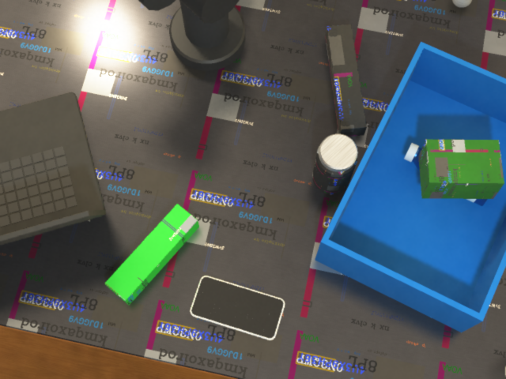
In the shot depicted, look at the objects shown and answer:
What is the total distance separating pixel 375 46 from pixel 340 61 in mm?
92

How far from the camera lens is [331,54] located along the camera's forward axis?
133.1 cm

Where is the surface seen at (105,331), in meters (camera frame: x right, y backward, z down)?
(-0.236, -1.216, 0.227)

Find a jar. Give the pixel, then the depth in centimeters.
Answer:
[334, 163], 117.0 centimeters

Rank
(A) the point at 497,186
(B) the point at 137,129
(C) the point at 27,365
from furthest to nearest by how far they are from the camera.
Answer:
(C) the point at 27,365 → (B) the point at 137,129 → (A) the point at 497,186

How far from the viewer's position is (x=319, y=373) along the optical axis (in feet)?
3.92

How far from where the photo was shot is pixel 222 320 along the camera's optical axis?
3.977ft

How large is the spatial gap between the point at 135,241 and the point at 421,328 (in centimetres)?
48.7

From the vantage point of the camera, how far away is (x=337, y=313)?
1223 millimetres

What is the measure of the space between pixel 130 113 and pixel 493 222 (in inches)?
25.59

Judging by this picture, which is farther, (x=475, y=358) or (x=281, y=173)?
(x=281, y=173)

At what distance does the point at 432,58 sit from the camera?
125.5cm

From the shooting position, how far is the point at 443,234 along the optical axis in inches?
49.64

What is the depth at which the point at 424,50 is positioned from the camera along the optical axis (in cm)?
124.5

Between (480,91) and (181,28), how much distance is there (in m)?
0.53

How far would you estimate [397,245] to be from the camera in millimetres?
1256

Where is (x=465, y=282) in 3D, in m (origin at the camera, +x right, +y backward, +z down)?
(0.345, -1.236, 0.151)

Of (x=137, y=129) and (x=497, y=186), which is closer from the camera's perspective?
(x=497, y=186)
